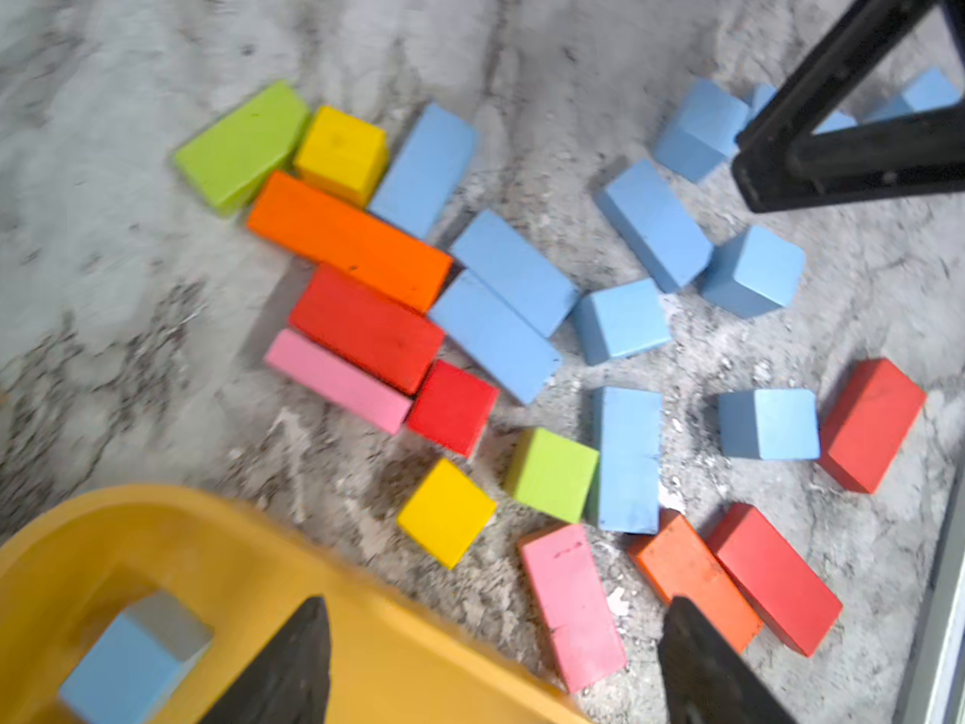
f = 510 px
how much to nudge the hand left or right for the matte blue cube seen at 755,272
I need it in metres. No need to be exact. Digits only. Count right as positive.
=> 0.12
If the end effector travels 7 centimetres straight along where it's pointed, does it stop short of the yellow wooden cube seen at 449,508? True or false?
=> true
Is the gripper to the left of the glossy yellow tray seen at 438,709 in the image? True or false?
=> false
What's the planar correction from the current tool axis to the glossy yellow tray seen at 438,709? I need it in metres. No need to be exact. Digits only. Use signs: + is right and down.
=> -0.02, 0.14
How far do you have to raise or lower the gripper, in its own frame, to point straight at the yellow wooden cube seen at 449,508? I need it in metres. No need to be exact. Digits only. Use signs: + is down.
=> 0.06
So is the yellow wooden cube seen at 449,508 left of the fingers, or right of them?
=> left
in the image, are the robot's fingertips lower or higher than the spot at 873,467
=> lower
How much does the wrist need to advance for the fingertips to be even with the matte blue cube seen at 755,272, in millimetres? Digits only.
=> 162
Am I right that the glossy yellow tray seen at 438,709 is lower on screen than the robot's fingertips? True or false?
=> true
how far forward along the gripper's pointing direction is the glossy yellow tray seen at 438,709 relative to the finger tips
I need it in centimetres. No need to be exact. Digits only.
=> 6
